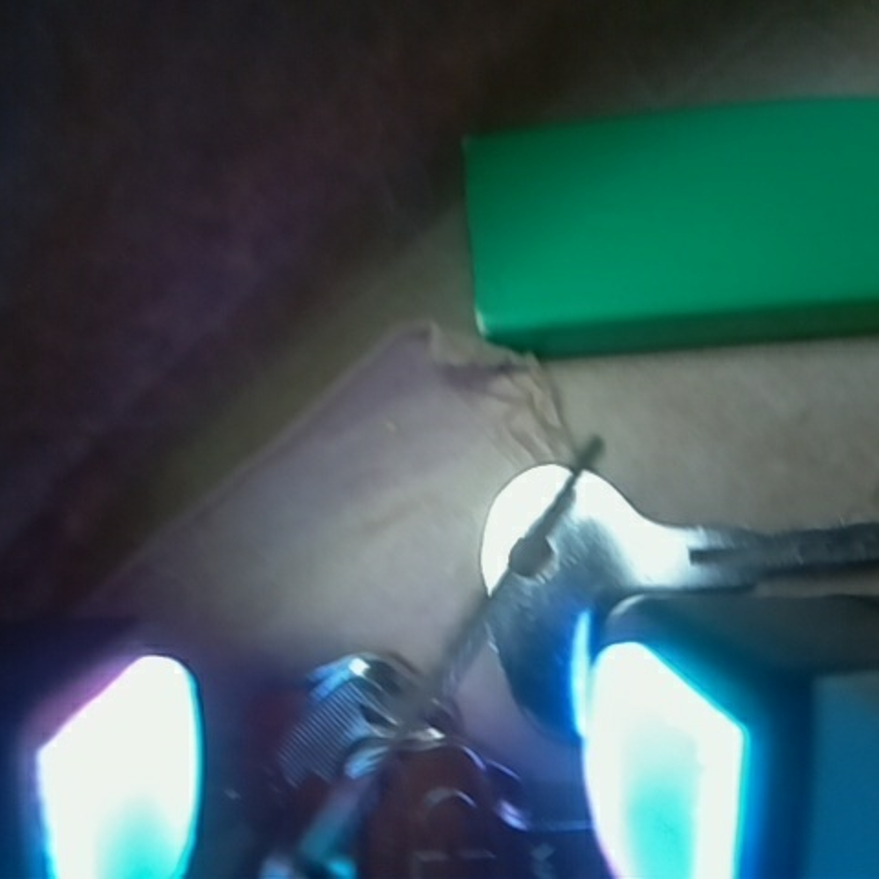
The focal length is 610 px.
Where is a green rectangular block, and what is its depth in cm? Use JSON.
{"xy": [707, 219], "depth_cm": 7.3}
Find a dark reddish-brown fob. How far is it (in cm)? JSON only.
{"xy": [422, 815], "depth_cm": 7.2}
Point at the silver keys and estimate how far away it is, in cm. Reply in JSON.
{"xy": [615, 549], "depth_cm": 7.6}
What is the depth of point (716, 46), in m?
0.091
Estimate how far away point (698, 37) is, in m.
0.092
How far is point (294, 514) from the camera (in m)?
0.088
